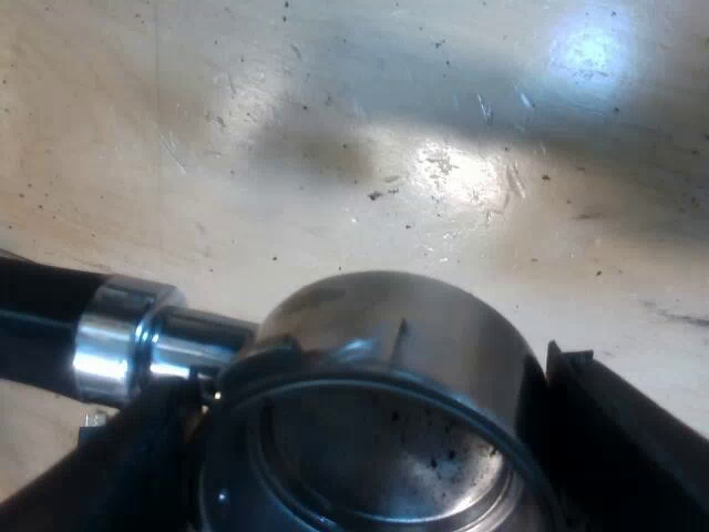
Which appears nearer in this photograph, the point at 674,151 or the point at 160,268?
the point at 674,151

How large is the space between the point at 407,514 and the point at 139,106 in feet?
0.687

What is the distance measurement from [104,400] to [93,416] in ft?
0.773

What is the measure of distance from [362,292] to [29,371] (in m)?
0.073

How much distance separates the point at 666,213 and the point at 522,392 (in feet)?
0.422

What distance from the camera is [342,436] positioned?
4.85 inches

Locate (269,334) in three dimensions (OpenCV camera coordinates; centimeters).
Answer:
(-1.5, 0.9, 10.4)

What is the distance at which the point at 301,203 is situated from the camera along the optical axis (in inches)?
10.19

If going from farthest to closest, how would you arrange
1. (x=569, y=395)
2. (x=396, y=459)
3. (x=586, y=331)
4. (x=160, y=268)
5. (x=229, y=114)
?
1. (x=160, y=268)
2. (x=229, y=114)
3. (x=586, y=331)
4. (x=396, y=459)
5. (x=569, y=395)

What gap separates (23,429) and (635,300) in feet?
1.086

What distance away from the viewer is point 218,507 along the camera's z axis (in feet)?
0.368

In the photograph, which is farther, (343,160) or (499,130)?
(343,160)

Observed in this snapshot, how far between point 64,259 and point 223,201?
0.332 ft

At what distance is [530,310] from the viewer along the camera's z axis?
23.6 centimetres

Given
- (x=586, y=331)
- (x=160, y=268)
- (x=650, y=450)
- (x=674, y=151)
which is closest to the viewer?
(x=650, y=450)

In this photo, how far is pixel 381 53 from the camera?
0.226 metres

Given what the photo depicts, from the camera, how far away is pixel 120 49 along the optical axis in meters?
0.268

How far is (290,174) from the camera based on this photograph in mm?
257

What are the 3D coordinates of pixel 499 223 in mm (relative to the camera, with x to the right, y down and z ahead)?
(46, -19, 230)

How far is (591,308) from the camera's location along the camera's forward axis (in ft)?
0.744

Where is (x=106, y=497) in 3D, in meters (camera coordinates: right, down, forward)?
(-0.028, 0.024, 0.075)

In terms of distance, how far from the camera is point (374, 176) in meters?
0.243
